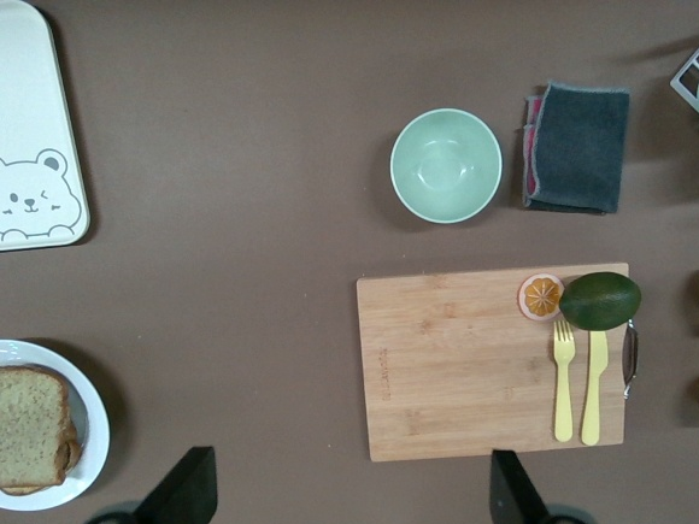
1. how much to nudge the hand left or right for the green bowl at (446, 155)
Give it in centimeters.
8.1 cm right
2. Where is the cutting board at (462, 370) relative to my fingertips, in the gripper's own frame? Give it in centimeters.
10.6 cm right, then 8.7 cm down, then 40.8 cm forward
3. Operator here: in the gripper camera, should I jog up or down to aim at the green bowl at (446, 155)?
up
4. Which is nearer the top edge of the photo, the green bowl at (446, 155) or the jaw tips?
the green bowl at (446, 155)
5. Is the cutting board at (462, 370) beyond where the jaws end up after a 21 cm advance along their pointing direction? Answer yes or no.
yes
